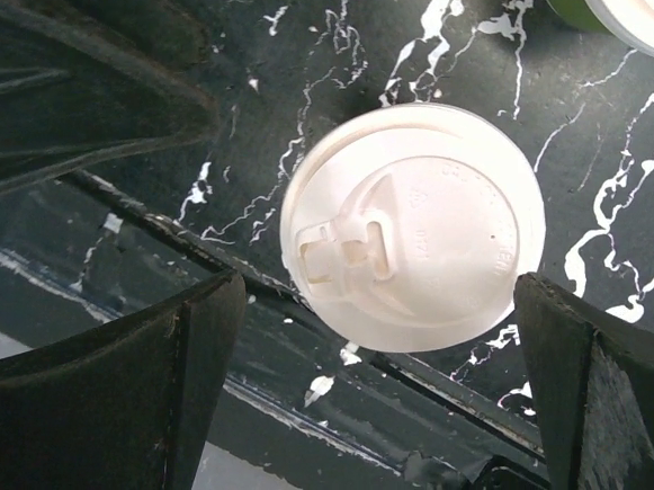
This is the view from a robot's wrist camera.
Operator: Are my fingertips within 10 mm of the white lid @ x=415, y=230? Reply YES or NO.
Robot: NO
